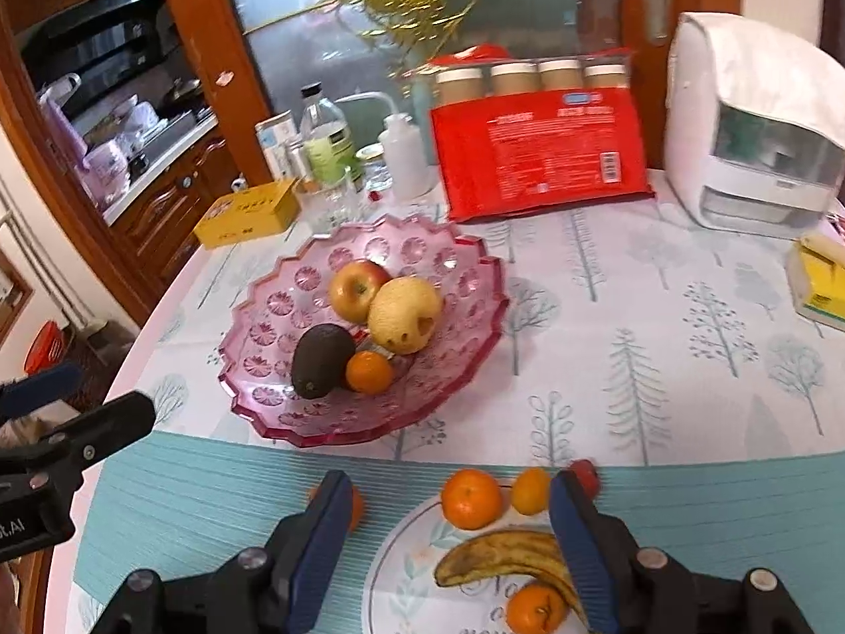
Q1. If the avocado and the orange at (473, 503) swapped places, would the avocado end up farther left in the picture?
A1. no

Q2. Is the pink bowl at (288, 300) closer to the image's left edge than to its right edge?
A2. yes

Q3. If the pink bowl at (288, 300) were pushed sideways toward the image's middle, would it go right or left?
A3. right

